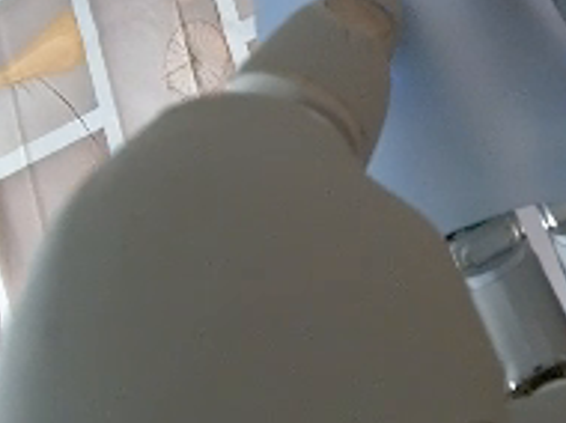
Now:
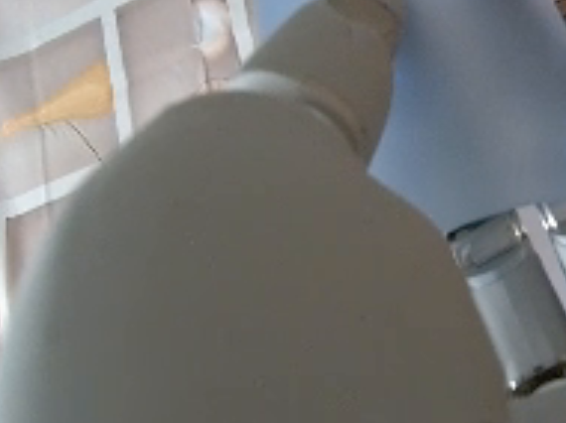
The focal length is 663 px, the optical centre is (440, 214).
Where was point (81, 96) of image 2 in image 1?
[52, 50]
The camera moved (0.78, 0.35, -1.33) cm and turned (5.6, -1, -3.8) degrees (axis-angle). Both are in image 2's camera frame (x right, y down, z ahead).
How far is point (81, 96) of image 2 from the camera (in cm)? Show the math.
Match in image 1: (52, 50)
Lens distortion: small, but non-square pixels can throw off triangulation
Estimated depth ≈ 64.5 cm
